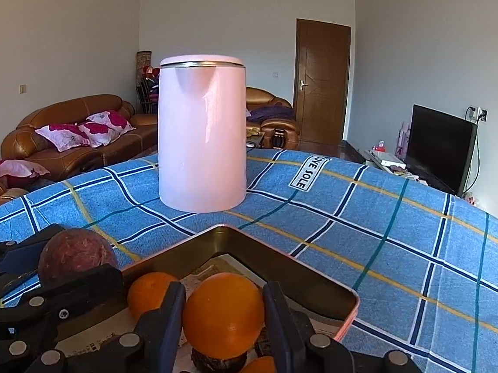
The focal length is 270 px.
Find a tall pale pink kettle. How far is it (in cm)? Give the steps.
Pixel: (202, 162)
Opposite edges: (158, 133), (245, 133)
Span in the image = 245 − 158 = 87 px
Actual span ≈ 12.2 cm
Distance = focal length × actual span ÷ span in the image = 270 × 12.2 ÷ 87 = 37.9 cm
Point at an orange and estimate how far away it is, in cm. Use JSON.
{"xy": [224, 312], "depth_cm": 10.3}
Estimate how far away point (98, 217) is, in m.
0.35
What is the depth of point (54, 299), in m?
0.10
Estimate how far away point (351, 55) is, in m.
3.30
